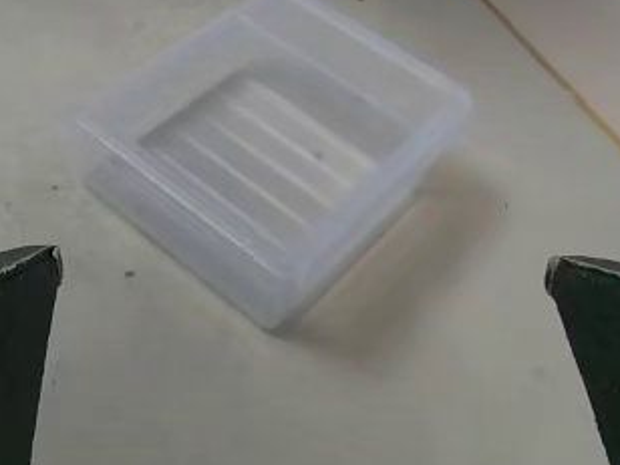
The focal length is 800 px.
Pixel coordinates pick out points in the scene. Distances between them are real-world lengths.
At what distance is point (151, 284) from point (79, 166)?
58 millimetres

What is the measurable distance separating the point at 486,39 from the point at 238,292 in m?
0.179

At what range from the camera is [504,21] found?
37.3 centimetres

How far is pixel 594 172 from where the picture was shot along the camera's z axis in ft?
1.049

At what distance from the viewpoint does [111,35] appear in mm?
326

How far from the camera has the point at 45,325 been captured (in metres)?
0.095

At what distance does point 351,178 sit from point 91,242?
0.098 meters

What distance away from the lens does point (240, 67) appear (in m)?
0.322

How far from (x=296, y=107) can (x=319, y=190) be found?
0.042 meters

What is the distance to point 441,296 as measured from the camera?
27.2cm

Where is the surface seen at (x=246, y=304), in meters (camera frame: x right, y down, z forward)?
(-0.021, 0.023, 0.256)

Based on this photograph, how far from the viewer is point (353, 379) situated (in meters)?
0.247

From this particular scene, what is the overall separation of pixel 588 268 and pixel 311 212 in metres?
0.191

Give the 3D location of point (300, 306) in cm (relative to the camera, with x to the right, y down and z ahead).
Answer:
(-0.3, 2.4, 26.0)

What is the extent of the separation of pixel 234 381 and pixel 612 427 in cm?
16.0

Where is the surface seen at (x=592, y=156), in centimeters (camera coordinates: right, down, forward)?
(11.2, -3.1, 32.5)

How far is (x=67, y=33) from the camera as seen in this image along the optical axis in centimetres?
32.3

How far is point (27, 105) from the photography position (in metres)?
0.296
